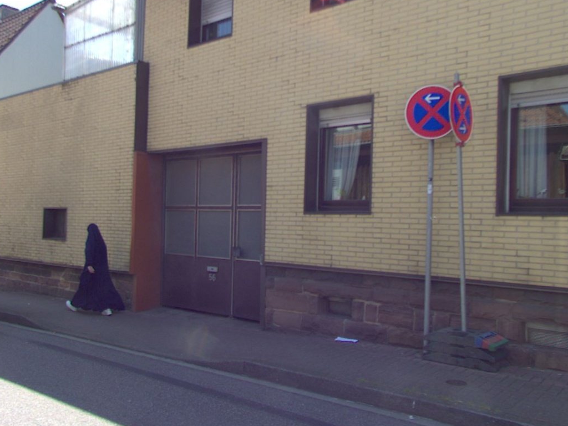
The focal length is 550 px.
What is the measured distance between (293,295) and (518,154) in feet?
11.0

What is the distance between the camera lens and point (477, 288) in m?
6.10

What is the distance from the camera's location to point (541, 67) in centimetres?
579

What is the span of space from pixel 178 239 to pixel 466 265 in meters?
5.46

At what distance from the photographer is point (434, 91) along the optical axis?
20.7 feet

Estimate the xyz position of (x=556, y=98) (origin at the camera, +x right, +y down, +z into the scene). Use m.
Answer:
(2.82, -1.16, 5.94)

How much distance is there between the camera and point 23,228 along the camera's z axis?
1201 cm

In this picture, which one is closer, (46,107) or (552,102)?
(552,102)

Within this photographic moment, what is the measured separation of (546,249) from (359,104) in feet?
9.53

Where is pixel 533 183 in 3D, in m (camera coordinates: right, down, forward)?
(2.80, -0.32, 6.41)

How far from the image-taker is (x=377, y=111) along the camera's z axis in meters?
6.94

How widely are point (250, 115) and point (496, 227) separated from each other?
3.90m

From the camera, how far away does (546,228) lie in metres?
5.70

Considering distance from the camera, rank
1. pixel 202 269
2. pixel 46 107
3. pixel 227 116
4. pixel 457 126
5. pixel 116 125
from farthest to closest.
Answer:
pixel 46 107 > pixel 116 125 > pixel 202 269 > pixel 227 116 > pixel 457 126

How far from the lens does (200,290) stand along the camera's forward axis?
941 centimetres

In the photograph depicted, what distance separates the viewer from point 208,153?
9.36 m

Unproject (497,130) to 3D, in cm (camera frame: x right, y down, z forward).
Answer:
(228, -86, 607)

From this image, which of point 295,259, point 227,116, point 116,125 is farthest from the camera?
point 116,125

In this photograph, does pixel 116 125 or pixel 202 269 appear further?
pixel 116 125

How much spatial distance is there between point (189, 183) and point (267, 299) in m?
2.84

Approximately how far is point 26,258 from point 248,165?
20.1 ft

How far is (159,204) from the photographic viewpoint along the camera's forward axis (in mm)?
9995
